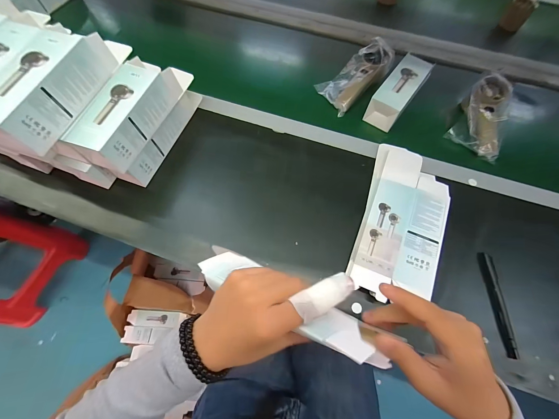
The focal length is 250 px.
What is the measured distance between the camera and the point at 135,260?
0.973 meters

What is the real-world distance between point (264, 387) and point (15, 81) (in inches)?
22.39

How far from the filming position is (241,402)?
39.4 centimetres

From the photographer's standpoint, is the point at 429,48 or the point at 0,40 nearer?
the point at 0,40

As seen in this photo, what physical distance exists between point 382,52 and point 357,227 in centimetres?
38.8

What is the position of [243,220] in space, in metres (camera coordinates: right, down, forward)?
(-0.070, 0.021, 0.481)

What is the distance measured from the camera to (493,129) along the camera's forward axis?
470 millimetres

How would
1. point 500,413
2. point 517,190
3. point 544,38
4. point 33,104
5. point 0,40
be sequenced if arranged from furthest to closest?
point 544,38 → point 517,190 → point 0,40 → point 33,104 → point 500,413

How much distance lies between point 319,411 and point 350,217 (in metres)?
0.317

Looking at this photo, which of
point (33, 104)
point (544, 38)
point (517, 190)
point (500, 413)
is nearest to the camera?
point (500, 413)

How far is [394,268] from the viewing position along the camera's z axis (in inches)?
14.63

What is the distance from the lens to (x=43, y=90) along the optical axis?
1.015 ft

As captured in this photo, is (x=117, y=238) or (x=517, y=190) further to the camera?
(x=517, y=190)

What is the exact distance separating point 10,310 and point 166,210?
974mm

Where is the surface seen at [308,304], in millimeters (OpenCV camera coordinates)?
(21, 69, 181)

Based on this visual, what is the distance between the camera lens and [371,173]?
1.512 ft

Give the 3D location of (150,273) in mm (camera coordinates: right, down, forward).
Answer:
(-538, 267, 1037)

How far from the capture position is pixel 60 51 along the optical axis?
326 mm

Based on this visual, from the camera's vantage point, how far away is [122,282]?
96.3 centimetres

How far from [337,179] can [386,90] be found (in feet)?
0.675

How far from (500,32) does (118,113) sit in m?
0.986

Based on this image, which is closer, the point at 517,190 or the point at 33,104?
the point at 33,104

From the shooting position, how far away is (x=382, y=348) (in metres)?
0.205
